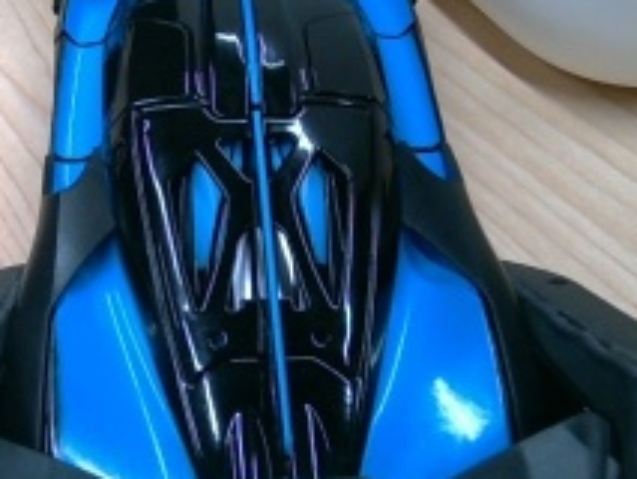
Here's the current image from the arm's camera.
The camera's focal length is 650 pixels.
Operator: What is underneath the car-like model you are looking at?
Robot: A light wood-grain surface
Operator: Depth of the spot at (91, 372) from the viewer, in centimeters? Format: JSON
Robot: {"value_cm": 6.9}
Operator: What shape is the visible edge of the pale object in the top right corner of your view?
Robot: Curved and rounded
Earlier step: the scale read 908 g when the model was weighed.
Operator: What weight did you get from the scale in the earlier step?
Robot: The scale read 908 g.
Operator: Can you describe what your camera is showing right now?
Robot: I see a close-up from above of what looks like a glossy blue and black toy car on a light wood-grain surface. Part of a smooth, pale rounded object shows at the top right, and dark matte shapes are at the lower left and right edges.
